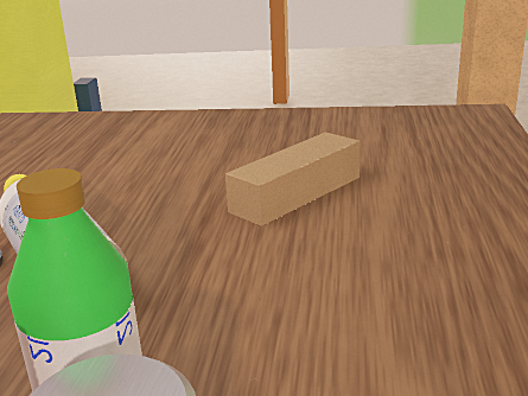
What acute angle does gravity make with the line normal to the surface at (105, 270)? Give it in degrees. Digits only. 63
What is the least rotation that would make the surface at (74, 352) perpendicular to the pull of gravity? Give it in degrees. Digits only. 90
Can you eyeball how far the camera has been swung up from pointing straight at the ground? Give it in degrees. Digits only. 65
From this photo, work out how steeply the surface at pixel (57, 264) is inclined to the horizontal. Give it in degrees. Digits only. 63
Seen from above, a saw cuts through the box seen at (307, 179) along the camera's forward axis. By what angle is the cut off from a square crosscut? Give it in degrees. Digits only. 46
